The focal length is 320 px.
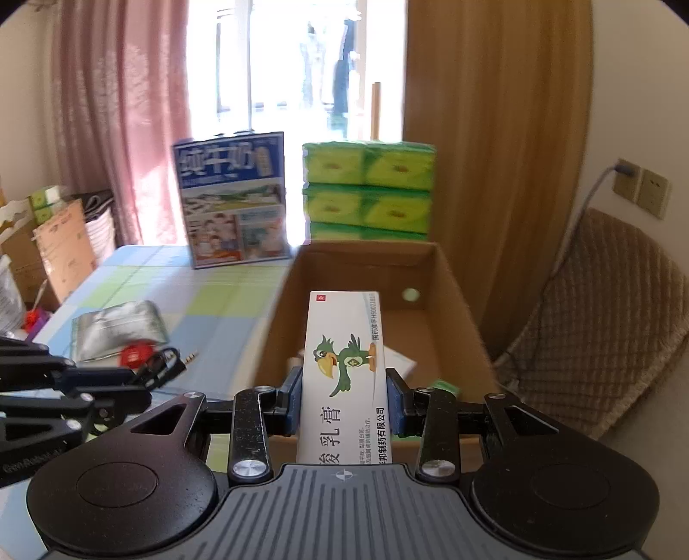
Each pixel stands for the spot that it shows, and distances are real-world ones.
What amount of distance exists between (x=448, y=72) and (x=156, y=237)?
1.662m

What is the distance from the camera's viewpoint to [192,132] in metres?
1.276

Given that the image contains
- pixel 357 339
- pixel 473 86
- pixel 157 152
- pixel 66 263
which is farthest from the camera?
pixel 157 152

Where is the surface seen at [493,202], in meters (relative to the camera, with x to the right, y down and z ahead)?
(0.366, -0.232, 0.701)

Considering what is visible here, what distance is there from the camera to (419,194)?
575 millimetres

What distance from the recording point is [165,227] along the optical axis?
1.573 meters

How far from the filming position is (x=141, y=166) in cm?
136.2

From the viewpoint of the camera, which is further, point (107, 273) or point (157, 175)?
point (157, 175)

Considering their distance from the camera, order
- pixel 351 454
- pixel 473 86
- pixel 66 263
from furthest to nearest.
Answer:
pixel 66 263 > pixel 473 86 > pixel 351 454

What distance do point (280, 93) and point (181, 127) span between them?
0.637 meters

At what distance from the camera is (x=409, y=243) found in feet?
1.559

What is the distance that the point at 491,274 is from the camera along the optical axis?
819mm

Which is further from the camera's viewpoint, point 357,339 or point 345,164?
point 345,164

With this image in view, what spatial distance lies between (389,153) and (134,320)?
0.535m

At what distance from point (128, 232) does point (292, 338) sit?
161.3 cm

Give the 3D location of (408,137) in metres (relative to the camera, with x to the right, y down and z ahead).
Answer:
(0.140, -0.342, 0.619)

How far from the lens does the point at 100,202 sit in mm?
1237

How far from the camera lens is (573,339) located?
616mm

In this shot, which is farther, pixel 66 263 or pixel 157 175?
pixel 157 175

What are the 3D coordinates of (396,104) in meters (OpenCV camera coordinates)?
(0.119, -0.428, 0.619)

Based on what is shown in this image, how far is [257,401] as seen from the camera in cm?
8.8

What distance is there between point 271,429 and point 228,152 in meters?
0.579

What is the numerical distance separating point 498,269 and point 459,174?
0.977 feet
